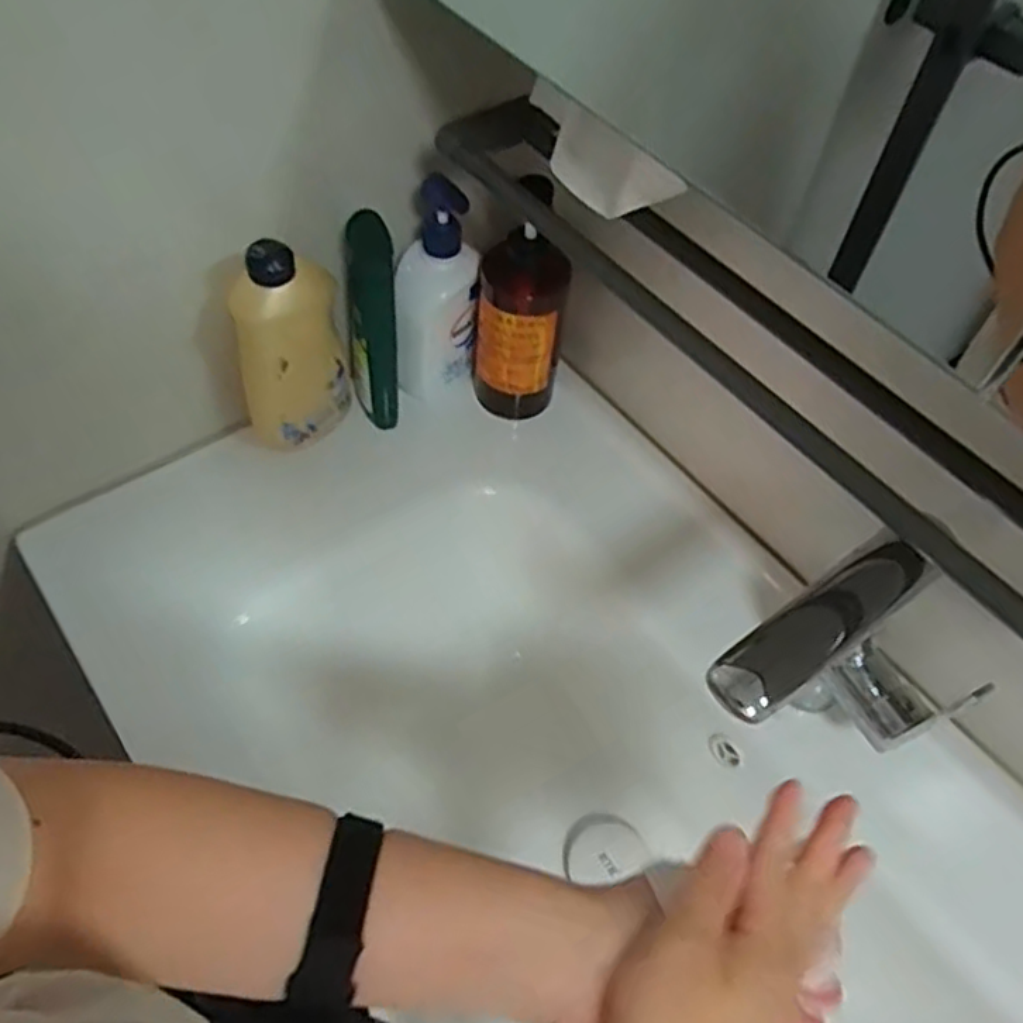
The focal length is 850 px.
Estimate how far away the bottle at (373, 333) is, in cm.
68.2
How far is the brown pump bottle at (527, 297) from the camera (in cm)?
69.1
